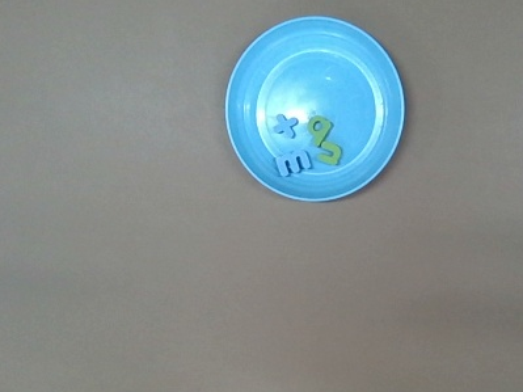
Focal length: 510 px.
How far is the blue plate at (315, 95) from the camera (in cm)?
56.1
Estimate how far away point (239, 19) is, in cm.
57.3
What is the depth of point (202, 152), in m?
0.60
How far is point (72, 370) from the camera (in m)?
0.66
